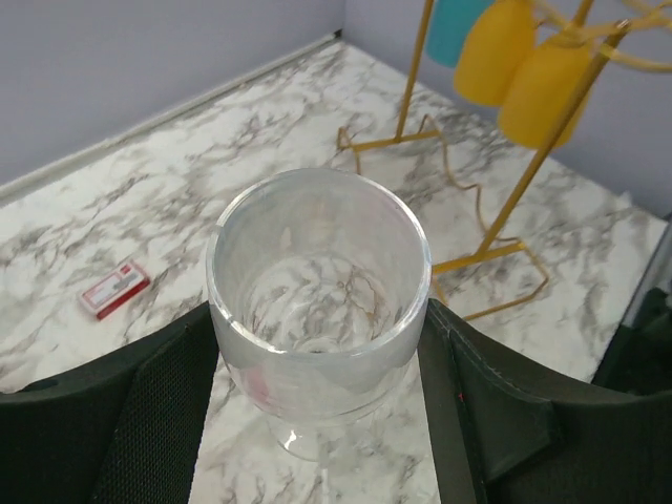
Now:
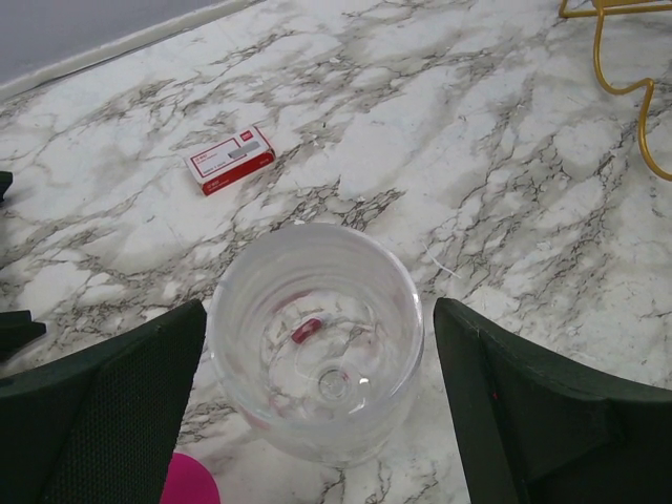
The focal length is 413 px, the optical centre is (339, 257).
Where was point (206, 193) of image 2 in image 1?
[99, 319]
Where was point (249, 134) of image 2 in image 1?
[127, 268]
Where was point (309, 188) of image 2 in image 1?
[180, 301]
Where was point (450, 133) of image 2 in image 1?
hidden
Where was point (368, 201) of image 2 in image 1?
hidden
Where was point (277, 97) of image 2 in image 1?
[144, 231]
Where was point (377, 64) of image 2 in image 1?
[217, 196]
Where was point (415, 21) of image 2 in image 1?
[240, 159]
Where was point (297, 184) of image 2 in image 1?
[171, 299]
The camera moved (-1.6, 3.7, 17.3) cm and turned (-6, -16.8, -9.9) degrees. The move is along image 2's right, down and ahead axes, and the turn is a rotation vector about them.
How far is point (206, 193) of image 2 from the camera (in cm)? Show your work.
In image 1: (99, 319)
Lens distortion: small
Without the rotation = (99, 319) rotated by (6, 16.8, 9.9) degrees = (239, 243)
Disparity in y = 243 - 193 = 50 px
Pixels from centre = 243 - 257 = -14 px
Depth = (focal length * move down - pixels from centre * move ahead) / disparity = (413 * 3.7 - (-14) * 17.3) / 50 = (1528.1 - (-242.2)) / 50 = 1770.3 / 50 = 35.4 cm
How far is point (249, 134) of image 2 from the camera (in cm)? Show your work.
In image 1: (127, 268)
Lens distortion: small
Without the rotation = (127, 268) rotated by (6, 16.8, 9.9) degrees = (267, 202)
Disparity in y = 202 - 134 = 68 px
Pixels from centre = 202 - 257 = -55 px
Depth = (focal length * move down - pixels from centre * move ahead) / disparity = (413 * 3.7 - (-55) * 17.3) / 68 = (1528.1 - (-951.5)) / 68 = 2479.6 / 68 = 36.5 cm
